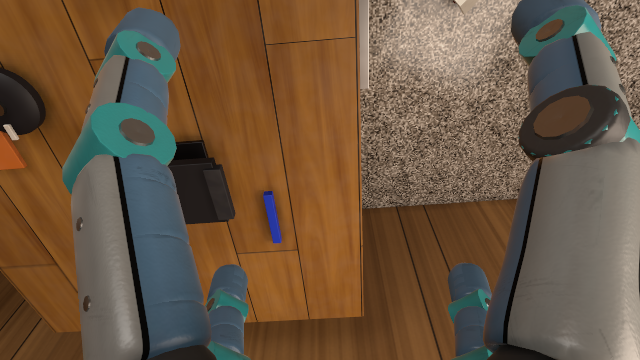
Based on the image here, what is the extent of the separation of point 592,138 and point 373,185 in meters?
1.718

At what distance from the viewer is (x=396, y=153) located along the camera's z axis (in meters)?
1.651

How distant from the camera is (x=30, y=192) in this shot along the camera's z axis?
27.34 inches

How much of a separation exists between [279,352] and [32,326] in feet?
3.344

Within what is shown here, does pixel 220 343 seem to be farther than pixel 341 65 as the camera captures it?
No

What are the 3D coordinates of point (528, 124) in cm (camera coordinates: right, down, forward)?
(3.7, -1.0, 6.3)

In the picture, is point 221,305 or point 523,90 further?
point 523,90

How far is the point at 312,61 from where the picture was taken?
1.815 ft

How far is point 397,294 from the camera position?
1384 millimetres

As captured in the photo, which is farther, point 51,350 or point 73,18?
point 51,350

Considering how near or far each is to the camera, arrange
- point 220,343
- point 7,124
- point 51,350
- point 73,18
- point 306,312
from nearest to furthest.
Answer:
point 220,343, point 73,18, point 7,124, point 306,312, point 51,350

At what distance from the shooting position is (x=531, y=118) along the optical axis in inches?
2.48

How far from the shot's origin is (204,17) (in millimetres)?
517

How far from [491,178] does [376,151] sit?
604 millimetres

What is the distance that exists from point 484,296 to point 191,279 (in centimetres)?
11.9

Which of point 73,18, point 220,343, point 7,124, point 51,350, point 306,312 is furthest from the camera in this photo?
point 51,350

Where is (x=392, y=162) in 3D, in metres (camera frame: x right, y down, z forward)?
(0.347, -0.084, 1.679)

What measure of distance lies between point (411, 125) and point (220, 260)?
1085mm

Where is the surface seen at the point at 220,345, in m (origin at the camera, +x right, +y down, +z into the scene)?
(-0.033, 0.054, 0.115)

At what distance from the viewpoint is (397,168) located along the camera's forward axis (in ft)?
5.572

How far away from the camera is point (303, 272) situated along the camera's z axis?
0.830 m

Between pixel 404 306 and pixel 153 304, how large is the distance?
1.415 m

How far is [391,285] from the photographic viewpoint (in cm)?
142.2
